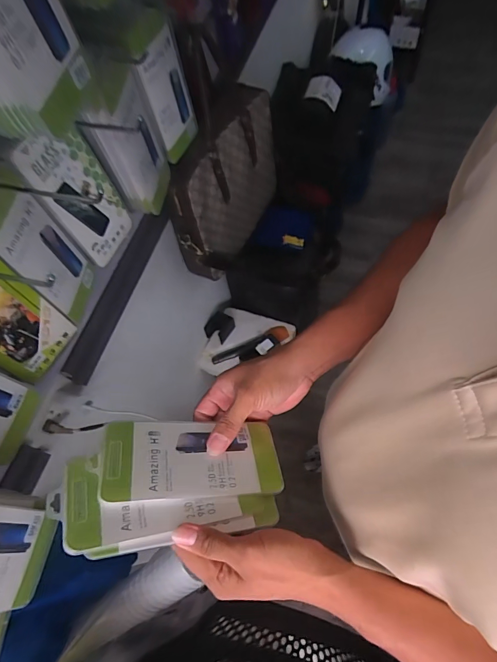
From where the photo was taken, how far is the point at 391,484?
0.231 metres

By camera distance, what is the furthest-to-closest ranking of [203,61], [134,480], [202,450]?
[203,61] → [202,450] → [134,480]

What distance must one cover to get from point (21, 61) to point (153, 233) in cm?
47.0

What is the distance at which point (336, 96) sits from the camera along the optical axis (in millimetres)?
1355

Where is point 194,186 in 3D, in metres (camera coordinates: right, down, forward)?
(-0.087, -0.246, 0.764)

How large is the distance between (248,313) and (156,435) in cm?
89.0

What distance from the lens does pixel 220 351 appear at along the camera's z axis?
120.8cm

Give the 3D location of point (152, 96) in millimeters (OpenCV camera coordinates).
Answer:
(-116, -295, 581)

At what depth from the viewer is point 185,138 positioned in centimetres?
66.0

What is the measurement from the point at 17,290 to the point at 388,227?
1.741m

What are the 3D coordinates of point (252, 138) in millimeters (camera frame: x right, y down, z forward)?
(25, -394, 897)

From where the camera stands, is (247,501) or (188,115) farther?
(188,115)

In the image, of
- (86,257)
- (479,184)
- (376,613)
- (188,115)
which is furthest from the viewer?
(188,115)

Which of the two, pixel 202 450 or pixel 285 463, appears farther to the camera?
pixel 285 463

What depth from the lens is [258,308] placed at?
46.16 inches

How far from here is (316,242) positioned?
4.058 feet

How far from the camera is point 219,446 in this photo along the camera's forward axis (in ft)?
1.196

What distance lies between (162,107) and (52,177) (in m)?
0.214

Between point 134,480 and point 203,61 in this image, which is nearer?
point 134,480

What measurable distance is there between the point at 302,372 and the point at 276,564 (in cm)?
18.7

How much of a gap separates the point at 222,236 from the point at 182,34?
329 mm

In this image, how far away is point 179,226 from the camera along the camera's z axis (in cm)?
81.6

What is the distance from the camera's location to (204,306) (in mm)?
1207
